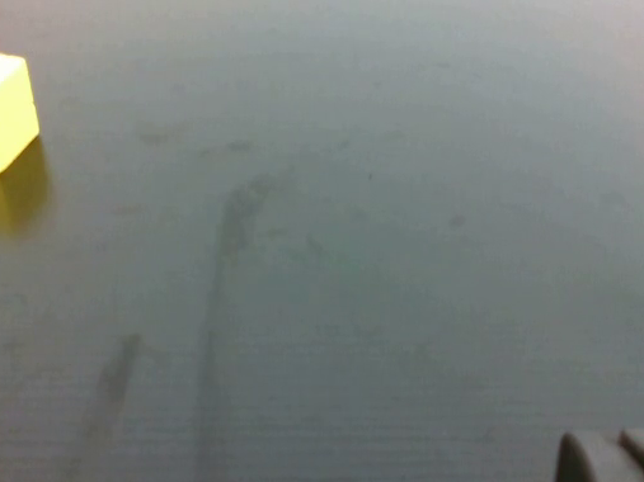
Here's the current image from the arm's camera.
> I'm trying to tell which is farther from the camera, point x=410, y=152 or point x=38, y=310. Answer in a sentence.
It's point x=410, y=152.
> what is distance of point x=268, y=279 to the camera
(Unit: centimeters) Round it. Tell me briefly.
Estimated at 32 cm.
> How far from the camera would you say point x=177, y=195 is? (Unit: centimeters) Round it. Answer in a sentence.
It's 35 cm away.
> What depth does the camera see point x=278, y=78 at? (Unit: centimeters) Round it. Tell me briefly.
Depth: 44 cm.
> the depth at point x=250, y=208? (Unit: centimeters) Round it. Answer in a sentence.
I'd estimate 35 cm.
